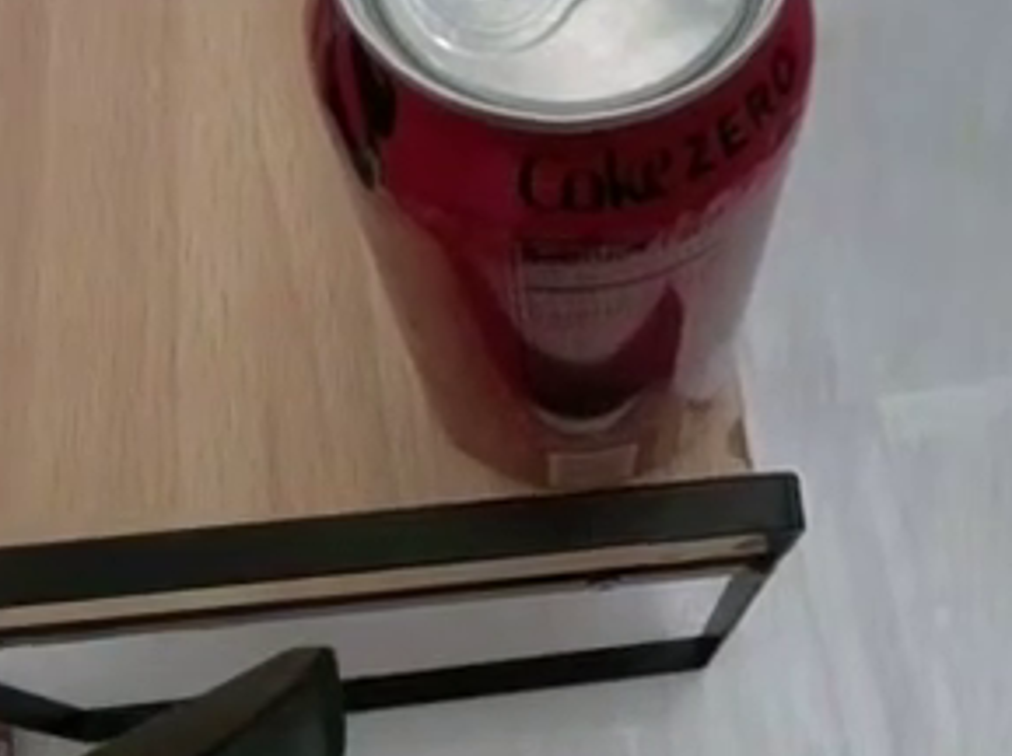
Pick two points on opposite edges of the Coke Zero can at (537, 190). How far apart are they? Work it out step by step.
Physical size: about 5.2 cm
Opposite edges: (369, 190), (779, 190)
Size in the image = 779 - 369 = 410 px
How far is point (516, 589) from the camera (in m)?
0.232
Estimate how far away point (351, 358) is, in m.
0.245
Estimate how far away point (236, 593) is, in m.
0.205
